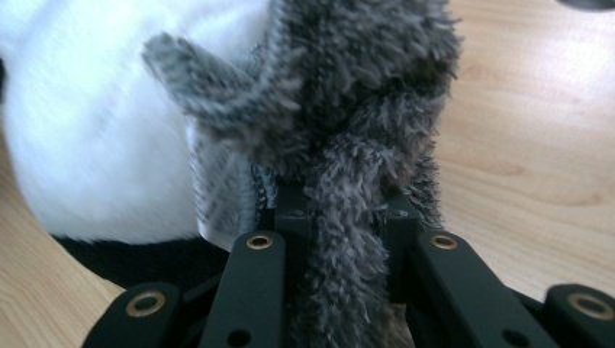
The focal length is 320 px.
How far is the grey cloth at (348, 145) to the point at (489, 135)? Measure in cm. about 12.9 cm
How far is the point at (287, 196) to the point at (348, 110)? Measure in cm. about 2.8 cm
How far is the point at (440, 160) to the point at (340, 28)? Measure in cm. about 12.1 cm
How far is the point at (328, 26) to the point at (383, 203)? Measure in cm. about 4.4 cm
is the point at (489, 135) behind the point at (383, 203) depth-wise yes
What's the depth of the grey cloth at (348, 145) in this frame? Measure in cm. about 8.1 cm
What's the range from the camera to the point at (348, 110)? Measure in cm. about 8.2 cm
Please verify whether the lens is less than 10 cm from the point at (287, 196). yes
